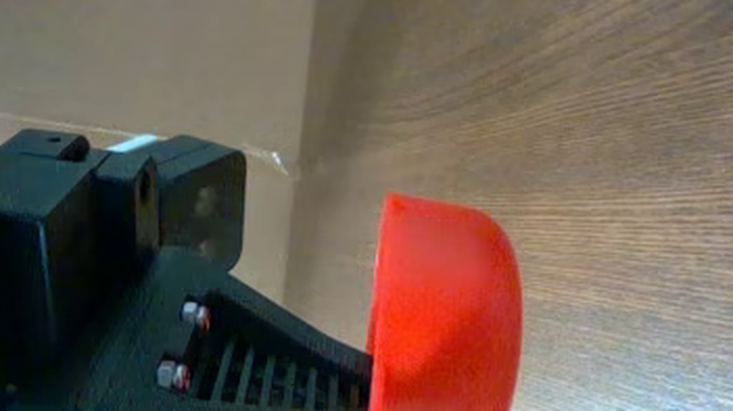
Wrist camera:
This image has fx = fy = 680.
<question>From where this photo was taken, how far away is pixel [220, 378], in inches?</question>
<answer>around 5.5 in</answer>
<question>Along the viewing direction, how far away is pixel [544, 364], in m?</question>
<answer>around 0.309 m</answer>
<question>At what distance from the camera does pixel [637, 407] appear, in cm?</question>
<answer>around 24.8 cm</answer>
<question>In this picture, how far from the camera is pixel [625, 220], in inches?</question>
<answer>around 10.6 in</answer>
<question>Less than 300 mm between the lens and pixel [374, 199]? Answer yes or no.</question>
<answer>no</answer>
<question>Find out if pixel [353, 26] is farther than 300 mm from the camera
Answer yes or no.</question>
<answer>yes</answer>
